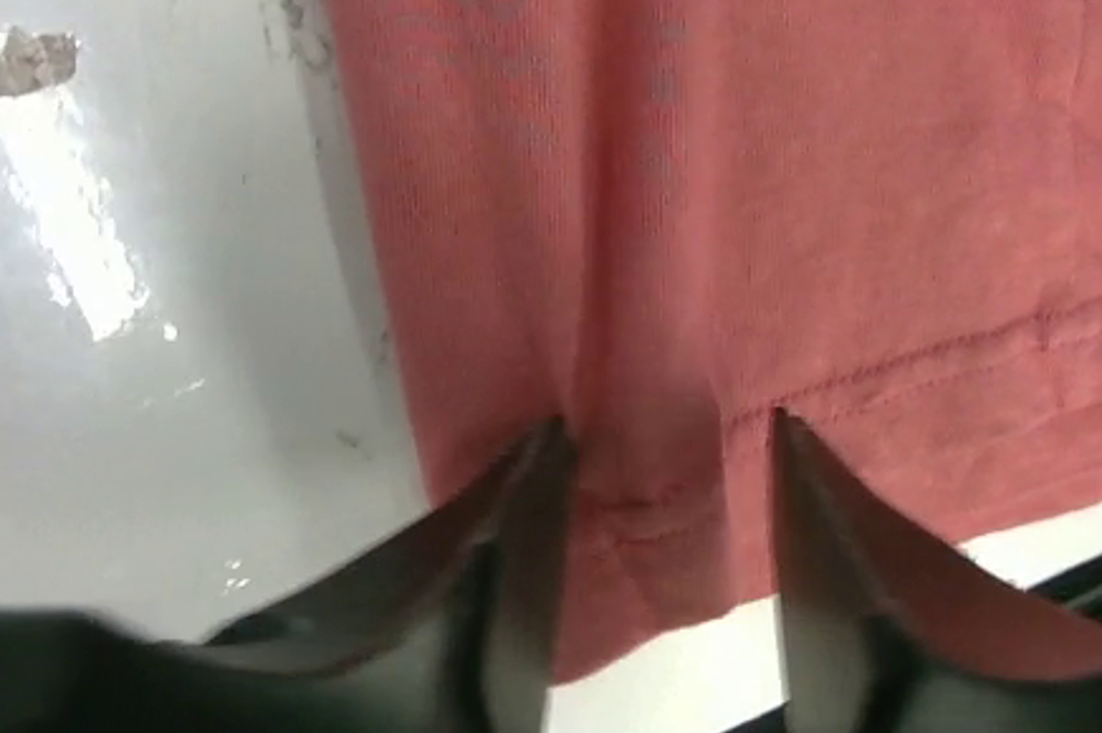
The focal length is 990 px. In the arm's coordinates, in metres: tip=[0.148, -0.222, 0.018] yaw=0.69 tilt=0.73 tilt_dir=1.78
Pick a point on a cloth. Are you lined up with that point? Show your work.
Cloth: at (966, 87)
Going straight down, the gripper lands at: (662, 444)
Offset right in the image ≈ 0.055 m
Offset up in the image ≈ 0.052 m
Image right, in the arm's axes = (cos(yaw), sin(yaw)) = (cos(0.69), sin(0.69)) = (0.771, 0.637)
Image up, in the arm's axes = (-sin(yaw), cos(yaw)) = (-0.637, 0.771)
Move = offset right · image right + offset up · image up = 0.055 · (0.771, 0.637) + 0.052 · (-0.637, 0.771) = (0.009, 0.075) m
Goal = tip + move = (0.148, -0.222) + (0.009, 0.075) = (0.157, -0.147) m
Length of the move = √(0.009² + 0.075²) = 0.076 m
Lined up (within 0.02 m)? 0.076 ≥ 0.02, so no
